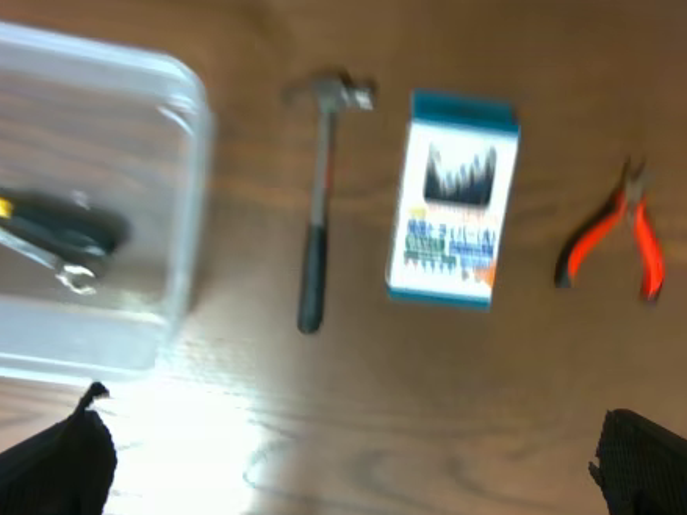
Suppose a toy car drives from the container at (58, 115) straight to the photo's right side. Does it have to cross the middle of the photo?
Yes
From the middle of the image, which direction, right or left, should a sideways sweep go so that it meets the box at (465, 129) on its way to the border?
Right
